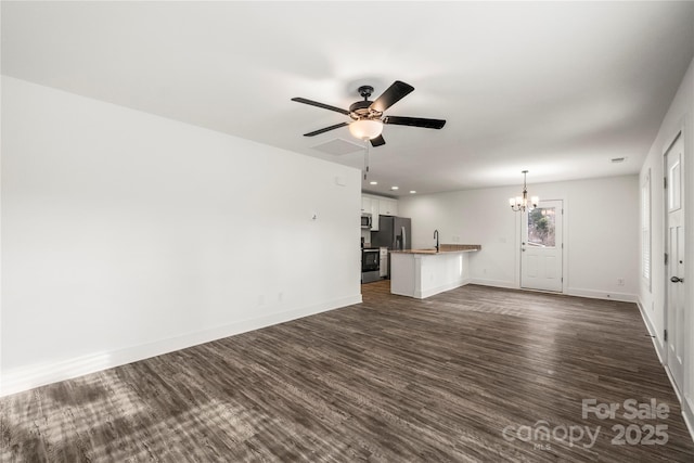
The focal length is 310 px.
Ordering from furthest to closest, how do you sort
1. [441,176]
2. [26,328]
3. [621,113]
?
[441,176], [621,113], [26,328]

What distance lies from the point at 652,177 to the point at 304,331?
198 inches

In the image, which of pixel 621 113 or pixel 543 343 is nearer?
pixel 621 113

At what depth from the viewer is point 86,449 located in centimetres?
189

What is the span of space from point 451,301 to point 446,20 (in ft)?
16.8

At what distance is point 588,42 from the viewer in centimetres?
197

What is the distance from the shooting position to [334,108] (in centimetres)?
240

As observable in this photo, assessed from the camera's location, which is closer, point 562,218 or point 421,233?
point 562,218

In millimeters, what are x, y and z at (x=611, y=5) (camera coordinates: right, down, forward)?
(1426, -1218, 1658)

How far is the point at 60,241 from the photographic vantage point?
9.05 feet

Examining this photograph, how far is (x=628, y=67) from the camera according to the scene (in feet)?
7.43

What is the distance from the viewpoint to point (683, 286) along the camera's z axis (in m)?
2.43

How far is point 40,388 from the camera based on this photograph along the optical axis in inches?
102

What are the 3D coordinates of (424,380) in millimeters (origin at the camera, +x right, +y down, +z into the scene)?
(697, 1336, 2762)

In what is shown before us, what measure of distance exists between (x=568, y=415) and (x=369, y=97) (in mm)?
2914

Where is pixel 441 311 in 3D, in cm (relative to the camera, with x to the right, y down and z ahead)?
(161, 136, 520)

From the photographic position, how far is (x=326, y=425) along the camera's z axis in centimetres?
211

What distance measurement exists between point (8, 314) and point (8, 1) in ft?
7.57

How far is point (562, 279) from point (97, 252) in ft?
26.9

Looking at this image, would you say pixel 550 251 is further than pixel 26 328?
Yes

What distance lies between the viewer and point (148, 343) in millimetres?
3248

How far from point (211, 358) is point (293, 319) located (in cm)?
156

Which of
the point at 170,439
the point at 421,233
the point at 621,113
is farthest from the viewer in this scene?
the point at 421,233
